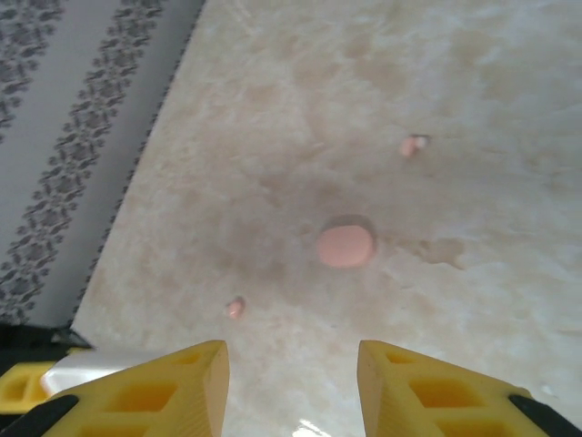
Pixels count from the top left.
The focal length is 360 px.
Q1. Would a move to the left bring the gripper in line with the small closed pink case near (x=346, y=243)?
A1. No

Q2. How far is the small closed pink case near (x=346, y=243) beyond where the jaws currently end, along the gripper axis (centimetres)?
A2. ~24.1 centimeters

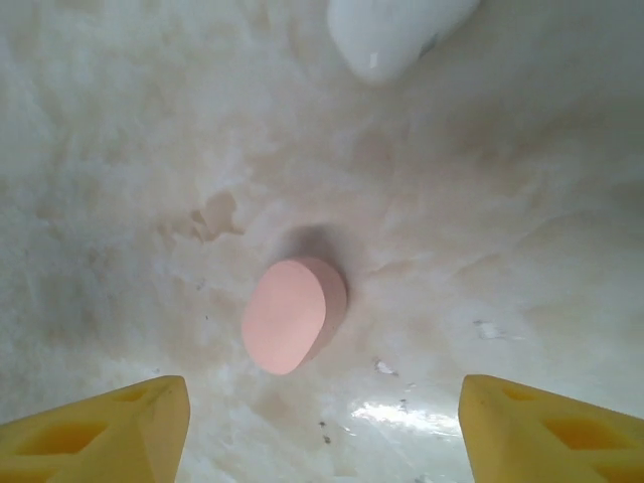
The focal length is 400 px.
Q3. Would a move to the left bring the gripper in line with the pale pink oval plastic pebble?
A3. Yes

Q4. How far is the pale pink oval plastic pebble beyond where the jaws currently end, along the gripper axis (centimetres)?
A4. ~7.8 centimeters

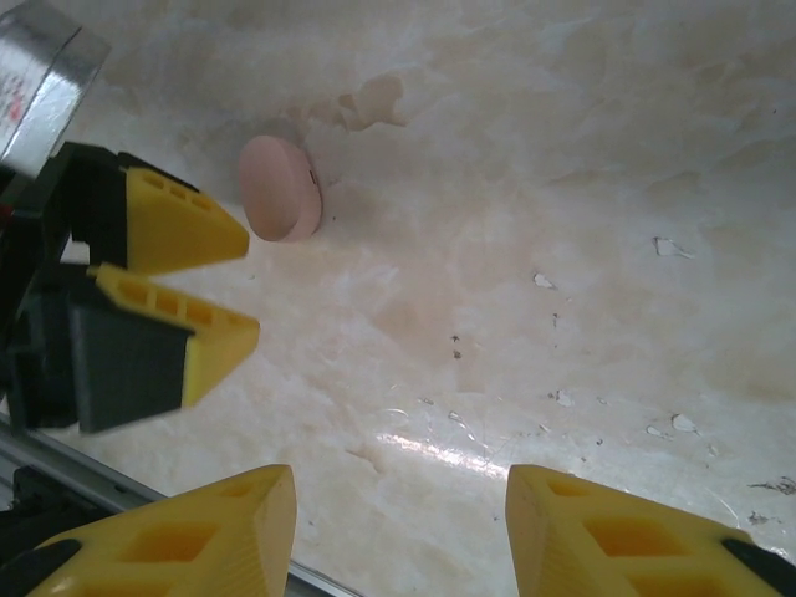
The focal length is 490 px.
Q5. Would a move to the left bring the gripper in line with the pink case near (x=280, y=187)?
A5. Yes

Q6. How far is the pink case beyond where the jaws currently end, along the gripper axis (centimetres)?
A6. ~20.1 centimeters

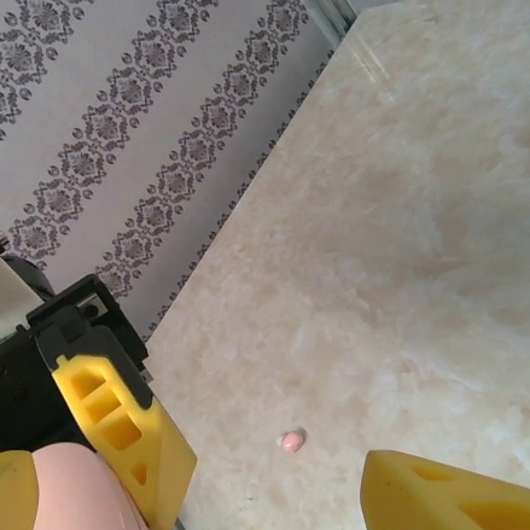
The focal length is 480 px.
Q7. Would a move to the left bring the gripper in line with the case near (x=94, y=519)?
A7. Yes

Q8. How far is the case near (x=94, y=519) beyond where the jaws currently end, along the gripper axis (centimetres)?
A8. ~1.7 centimeters

